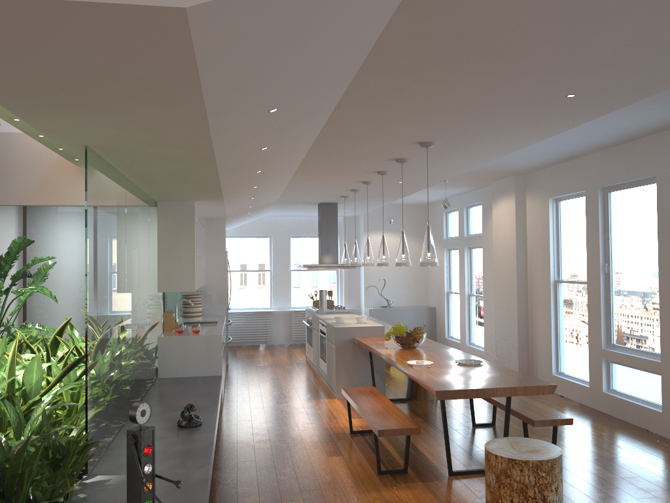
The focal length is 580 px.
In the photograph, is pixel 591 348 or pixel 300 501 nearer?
pixel 300 501

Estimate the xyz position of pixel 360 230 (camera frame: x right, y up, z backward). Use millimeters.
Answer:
(512, 421, -11489)

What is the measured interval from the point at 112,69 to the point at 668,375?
5.11 m

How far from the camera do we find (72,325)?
6429 millimetres

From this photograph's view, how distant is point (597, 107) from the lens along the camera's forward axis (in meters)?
3.65

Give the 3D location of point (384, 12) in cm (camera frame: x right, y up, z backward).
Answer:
(19, 90, -220)

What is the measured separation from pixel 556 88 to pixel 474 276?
656 cm

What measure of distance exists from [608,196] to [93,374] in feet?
16.8

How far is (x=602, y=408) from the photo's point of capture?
602 centimetres

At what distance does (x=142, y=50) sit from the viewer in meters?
1.91

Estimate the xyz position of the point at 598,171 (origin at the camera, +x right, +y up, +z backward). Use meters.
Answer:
(2.76, 0.84, -6.07)

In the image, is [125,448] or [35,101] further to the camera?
[125,448]

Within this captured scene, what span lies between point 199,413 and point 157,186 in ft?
6.55

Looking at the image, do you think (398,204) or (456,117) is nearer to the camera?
(456,117)

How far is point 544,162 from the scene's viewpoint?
22.0 ft

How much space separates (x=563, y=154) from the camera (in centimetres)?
618

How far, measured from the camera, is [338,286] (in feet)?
38.7

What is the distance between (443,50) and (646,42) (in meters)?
0.89

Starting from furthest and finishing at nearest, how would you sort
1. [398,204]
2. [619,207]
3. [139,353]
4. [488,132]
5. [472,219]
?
[398,204], [472,219], [619,207], [139,353], [488,132]

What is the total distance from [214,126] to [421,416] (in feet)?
13.3

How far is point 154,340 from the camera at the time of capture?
6050 mm

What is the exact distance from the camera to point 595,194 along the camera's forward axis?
612 cm

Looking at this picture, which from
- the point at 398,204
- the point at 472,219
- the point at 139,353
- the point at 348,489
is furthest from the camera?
the point at 398,204
